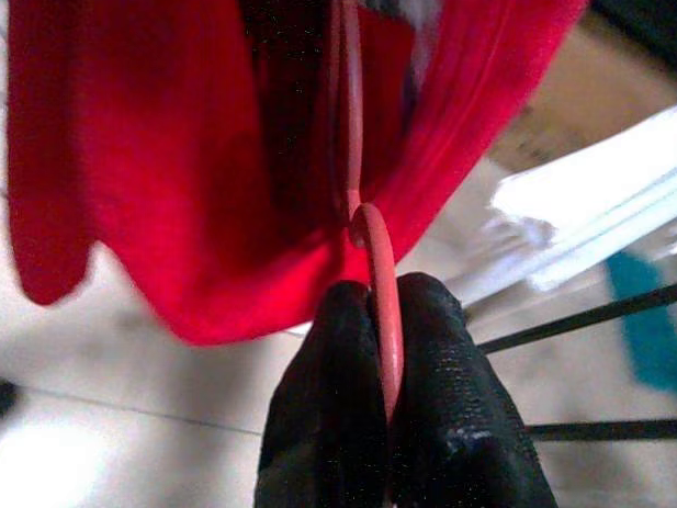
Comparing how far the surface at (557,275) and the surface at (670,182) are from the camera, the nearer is the surface at (670,182).
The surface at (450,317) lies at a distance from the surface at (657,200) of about 56 centimetres.
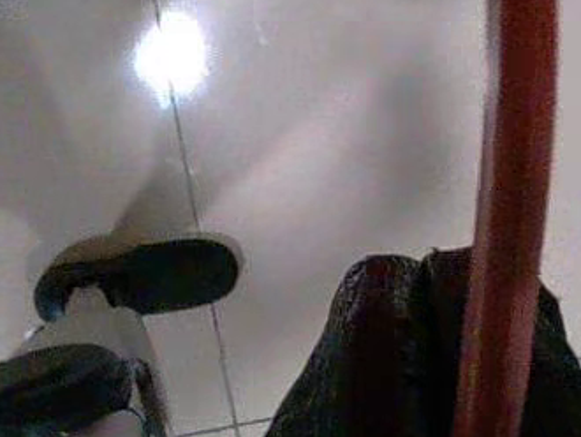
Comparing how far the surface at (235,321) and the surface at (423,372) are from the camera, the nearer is the surface at (423,372).
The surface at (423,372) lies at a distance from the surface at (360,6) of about 59 centimetres.
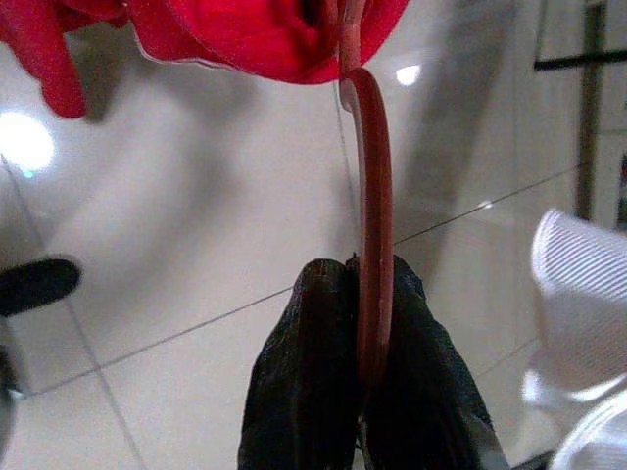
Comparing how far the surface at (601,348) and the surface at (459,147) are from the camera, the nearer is the surface at (601,348).
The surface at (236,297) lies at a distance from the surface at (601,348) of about 58 centimetres.
